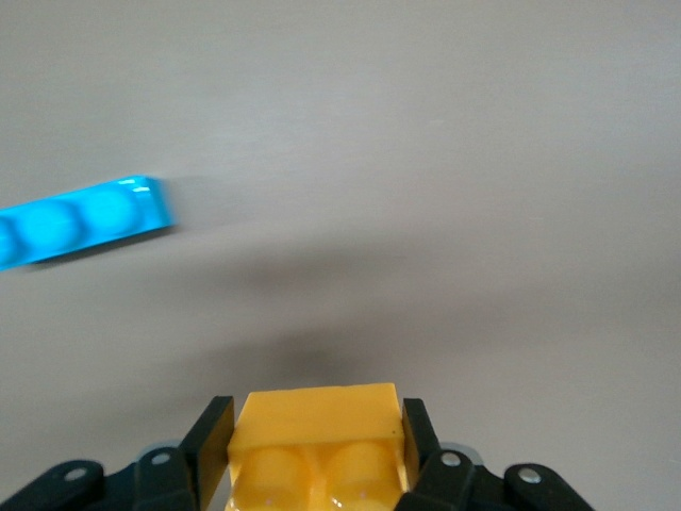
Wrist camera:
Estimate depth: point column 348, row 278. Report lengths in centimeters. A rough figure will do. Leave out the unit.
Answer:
29
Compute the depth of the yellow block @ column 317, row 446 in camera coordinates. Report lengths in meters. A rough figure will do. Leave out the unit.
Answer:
0.14
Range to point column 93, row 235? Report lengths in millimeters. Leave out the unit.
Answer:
224
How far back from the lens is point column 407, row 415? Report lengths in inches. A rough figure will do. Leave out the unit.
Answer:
6
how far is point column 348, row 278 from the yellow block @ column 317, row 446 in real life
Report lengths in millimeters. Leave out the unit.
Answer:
154
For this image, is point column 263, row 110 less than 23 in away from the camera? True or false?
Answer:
True.
